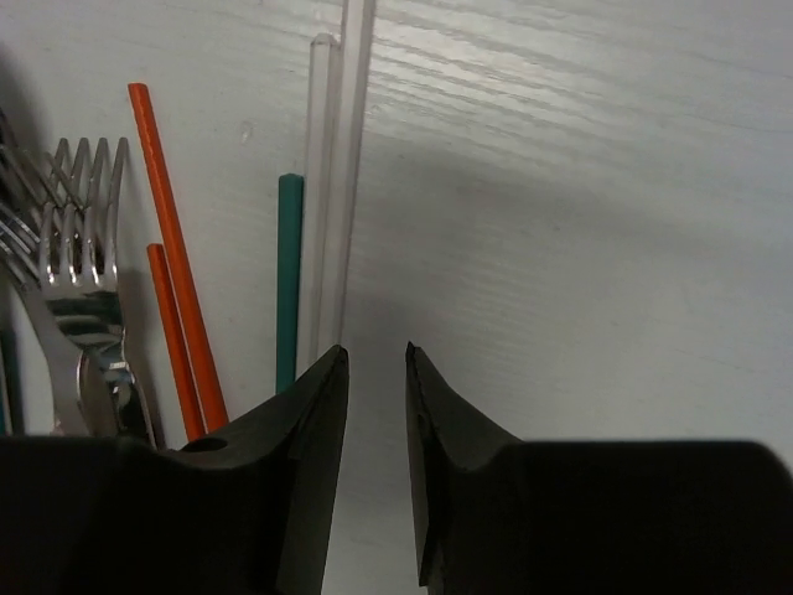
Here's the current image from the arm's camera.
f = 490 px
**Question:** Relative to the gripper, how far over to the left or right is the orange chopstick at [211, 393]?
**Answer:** Left 59 mm

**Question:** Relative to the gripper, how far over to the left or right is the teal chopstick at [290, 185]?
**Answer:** Left 26 mm

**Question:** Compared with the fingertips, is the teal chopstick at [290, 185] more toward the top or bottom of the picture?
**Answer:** Top

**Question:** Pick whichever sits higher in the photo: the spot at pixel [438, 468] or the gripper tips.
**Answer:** The gripper tips

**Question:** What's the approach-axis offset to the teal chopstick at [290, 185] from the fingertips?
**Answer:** 39 mm

